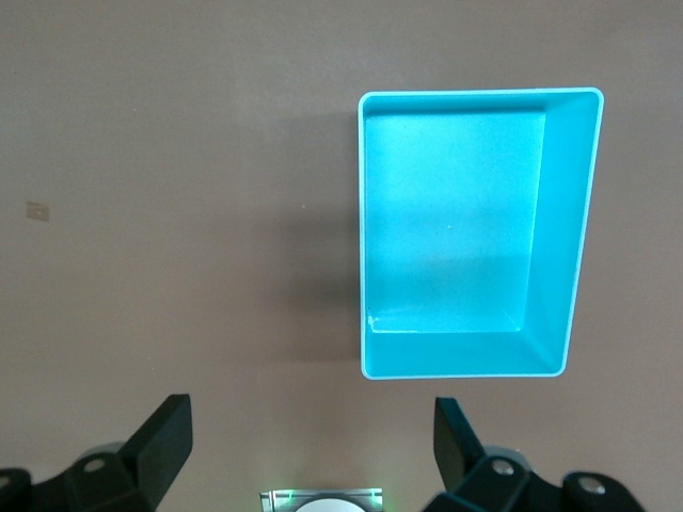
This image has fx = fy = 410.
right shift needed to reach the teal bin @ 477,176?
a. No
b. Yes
b
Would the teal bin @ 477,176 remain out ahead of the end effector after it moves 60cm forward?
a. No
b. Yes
a
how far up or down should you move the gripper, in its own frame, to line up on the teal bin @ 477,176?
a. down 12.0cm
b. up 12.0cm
b
